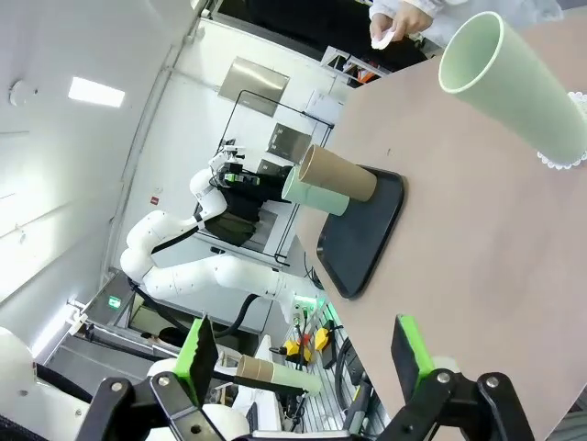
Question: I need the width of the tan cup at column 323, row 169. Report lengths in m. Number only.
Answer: 0.069

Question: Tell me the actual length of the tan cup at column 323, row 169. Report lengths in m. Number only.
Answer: 0.168

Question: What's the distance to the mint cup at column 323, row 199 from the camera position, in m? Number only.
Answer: 0.804

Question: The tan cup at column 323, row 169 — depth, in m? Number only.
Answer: 0.654

